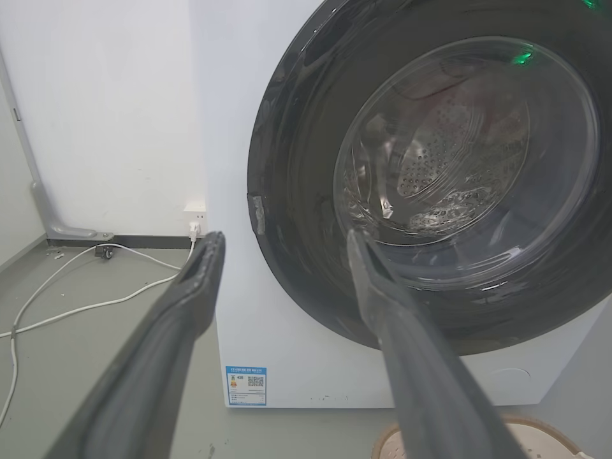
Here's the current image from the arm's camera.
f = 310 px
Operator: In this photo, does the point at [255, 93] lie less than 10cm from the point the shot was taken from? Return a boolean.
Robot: False
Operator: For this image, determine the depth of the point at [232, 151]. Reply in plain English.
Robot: Measured from the camera, the point at [232, 151] is 34.6cm away.
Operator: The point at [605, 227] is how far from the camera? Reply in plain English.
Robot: From where the picture was taken, the point at [605, 227] is about 38.0cm away.
